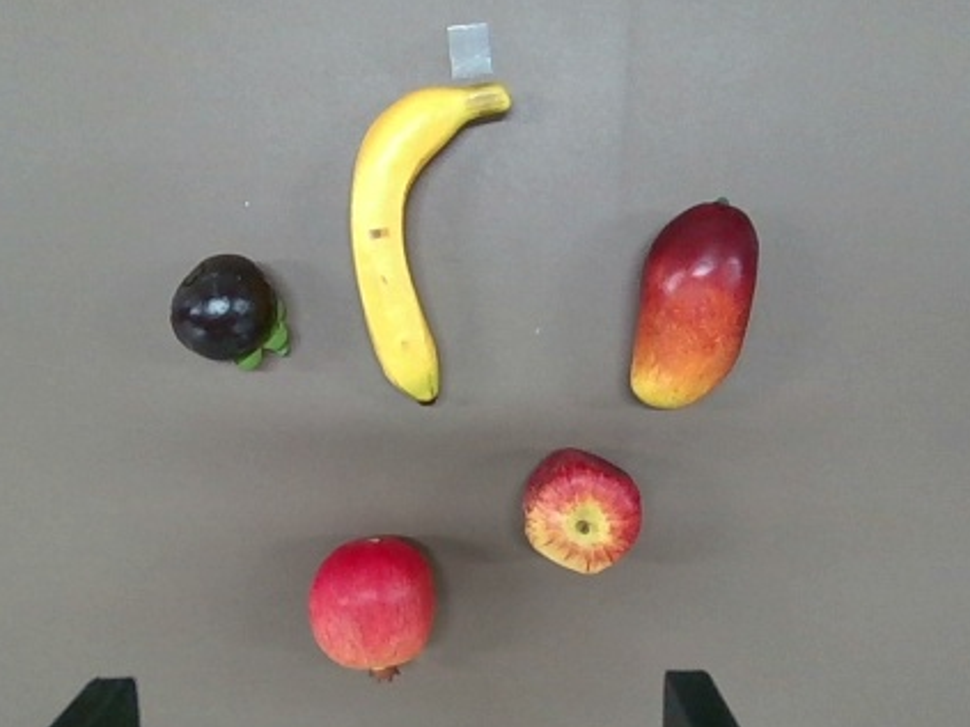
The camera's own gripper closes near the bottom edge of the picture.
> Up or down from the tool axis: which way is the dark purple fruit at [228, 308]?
up
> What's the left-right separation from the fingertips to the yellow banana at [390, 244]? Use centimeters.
3.1 centimeters left
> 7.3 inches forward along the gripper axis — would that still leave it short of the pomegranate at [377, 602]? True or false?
true
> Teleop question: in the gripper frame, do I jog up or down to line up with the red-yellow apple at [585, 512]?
down
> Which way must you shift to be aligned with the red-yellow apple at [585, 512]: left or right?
right
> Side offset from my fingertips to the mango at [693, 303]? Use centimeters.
13.5 centimeters right
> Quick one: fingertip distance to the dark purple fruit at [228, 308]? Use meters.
0.363 meters
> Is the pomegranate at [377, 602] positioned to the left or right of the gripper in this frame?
left
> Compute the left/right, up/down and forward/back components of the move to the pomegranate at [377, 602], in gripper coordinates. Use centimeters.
4.0 centimeters left, 10.8 centimeters down and 34.0 centimeters forward
